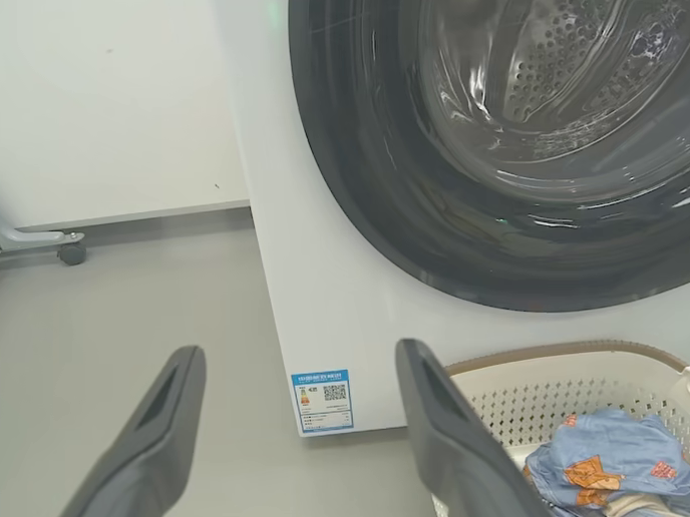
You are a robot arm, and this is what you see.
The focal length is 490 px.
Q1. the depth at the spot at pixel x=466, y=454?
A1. 81 mm

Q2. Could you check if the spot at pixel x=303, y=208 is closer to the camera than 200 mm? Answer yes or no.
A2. no

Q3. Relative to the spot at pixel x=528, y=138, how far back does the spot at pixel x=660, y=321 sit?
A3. 90 mm

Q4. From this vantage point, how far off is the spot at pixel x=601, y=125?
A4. 467 mm

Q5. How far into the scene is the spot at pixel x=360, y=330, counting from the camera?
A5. 519 mm

